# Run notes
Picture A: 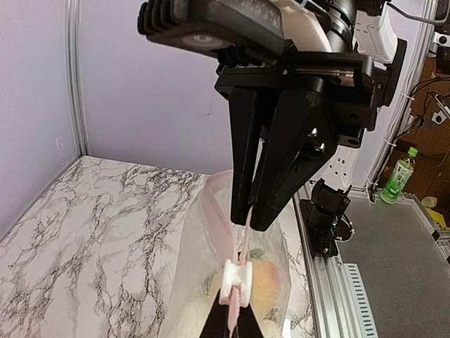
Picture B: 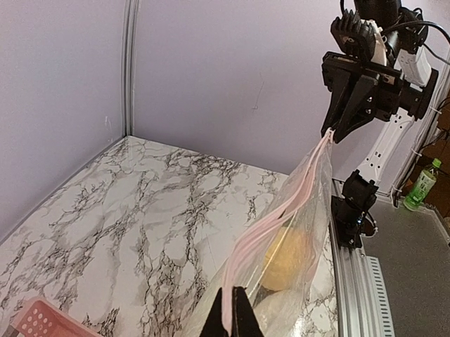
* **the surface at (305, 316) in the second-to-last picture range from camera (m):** 0.367
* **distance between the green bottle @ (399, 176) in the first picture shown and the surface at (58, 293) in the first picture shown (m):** 0.958
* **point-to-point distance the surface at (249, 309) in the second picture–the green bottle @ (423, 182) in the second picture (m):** 0.862
